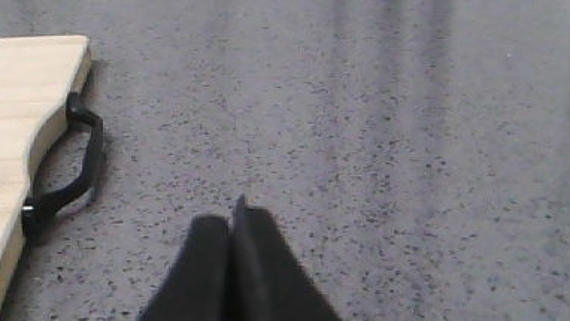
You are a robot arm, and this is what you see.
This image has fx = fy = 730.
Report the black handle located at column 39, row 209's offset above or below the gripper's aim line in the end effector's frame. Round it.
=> The gripper should go 8 centimeters down.
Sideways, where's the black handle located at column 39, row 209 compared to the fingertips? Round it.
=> Should be 8 centimeters left.
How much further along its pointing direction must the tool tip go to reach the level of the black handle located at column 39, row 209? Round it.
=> 15 centimeters more.
